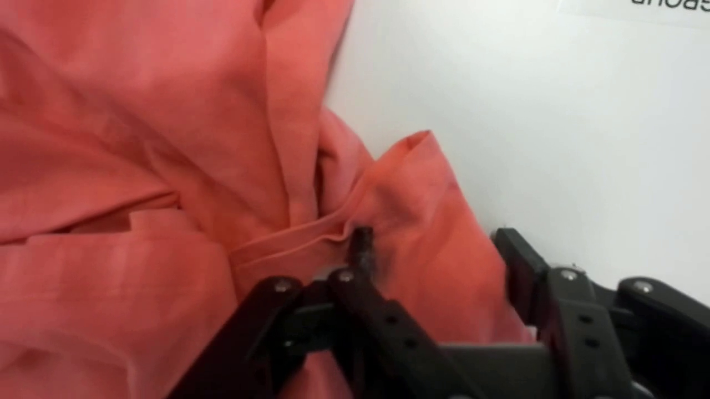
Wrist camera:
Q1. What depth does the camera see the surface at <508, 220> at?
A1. 6.8 in.

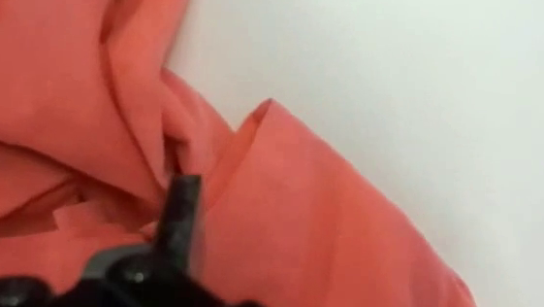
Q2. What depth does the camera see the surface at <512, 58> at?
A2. 10.9 in.

